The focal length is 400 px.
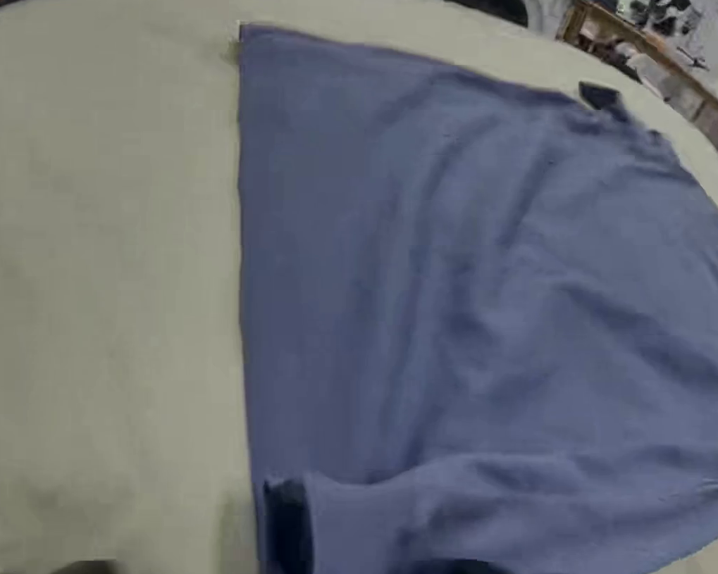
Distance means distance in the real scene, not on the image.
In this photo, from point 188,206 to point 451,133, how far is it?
0.670 feet

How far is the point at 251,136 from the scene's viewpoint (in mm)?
234

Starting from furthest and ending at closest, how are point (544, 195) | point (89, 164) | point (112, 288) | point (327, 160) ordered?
1. point (544, 195)
2. point (327, 160)
3. point (89, 164)
4. point (112, 288)

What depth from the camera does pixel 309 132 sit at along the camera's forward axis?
251mm

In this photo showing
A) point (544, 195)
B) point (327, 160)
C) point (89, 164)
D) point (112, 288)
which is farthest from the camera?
point (544, 195)

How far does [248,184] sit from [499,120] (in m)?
0.246

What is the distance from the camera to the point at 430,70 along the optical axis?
0.351m

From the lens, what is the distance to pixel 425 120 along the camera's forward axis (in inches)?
11.66

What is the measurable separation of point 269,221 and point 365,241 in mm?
49

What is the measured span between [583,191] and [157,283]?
331 millimetres

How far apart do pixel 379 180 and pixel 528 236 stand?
10.4 centimetres

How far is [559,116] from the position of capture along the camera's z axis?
39.5cm

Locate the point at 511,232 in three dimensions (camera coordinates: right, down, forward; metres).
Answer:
(0.098, -0.038, 0.251)

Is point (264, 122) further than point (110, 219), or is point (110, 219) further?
point (264, 122)

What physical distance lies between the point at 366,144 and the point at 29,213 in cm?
20.2

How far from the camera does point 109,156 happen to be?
0.195 metres

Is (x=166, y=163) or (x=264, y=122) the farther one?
(x=264, y=122)

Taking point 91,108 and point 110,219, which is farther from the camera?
point 91,108

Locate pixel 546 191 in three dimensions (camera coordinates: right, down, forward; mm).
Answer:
(145, -78, 294)

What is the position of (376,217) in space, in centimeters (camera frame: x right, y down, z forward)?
(1.0, -3.8, 22.0)

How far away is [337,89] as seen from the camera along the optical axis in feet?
0.953

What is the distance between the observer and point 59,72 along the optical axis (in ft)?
0.845

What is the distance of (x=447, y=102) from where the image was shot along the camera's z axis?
1.067 ft
